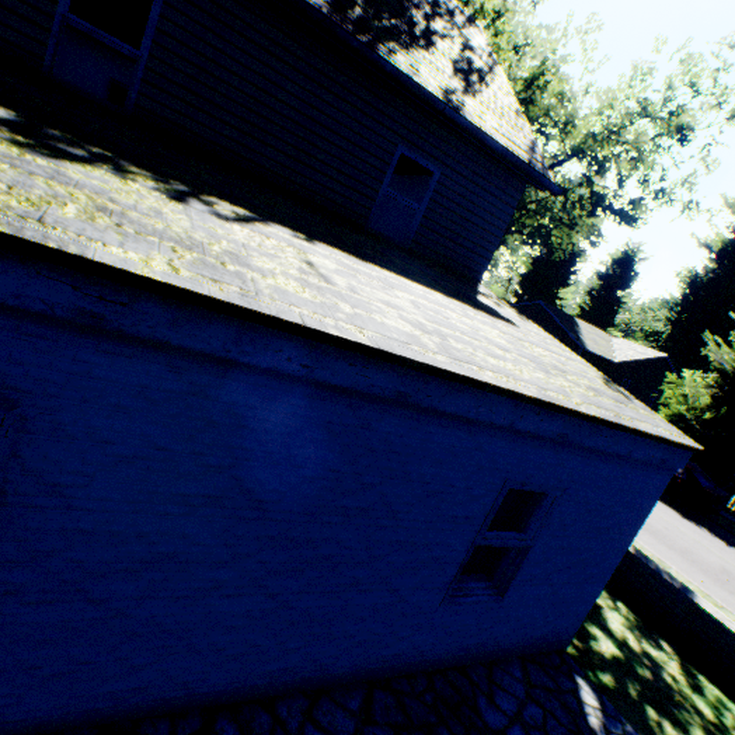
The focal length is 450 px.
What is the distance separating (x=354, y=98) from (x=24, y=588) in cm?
754

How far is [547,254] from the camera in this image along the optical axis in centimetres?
4657

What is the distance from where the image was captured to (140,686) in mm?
3476

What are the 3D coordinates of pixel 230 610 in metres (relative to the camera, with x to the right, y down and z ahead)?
(-1.09, 1.92, 3.58)

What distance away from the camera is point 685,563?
12386 millimetres

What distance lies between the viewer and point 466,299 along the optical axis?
6.91 m

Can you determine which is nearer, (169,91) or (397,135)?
(169,91)

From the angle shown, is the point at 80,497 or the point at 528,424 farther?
the point at 528,424

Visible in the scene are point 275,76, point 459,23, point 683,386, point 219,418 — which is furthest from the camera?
point 683,386

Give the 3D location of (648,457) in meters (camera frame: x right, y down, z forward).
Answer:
(3.38, 1.08, 5.51)

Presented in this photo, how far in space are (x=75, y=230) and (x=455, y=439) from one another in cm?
314

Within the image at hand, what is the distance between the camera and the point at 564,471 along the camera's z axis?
16.2ft

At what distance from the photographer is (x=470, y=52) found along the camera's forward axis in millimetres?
10565

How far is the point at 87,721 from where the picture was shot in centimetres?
338

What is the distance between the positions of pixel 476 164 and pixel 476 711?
8.58 m

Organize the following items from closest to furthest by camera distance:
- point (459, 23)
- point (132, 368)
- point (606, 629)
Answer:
1. point (132, 368)
2. point (606, 629)
3. point (459, 23)

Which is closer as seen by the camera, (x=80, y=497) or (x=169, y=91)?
(x=80, y=497)

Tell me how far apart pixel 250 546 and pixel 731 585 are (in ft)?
47.1

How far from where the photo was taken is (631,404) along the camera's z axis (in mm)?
6102

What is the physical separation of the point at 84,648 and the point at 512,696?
4762mm

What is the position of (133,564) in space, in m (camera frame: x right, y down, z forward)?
(-1.58, 1.33, 3.04)

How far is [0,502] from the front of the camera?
2506mm

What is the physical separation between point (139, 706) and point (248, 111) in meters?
7.21
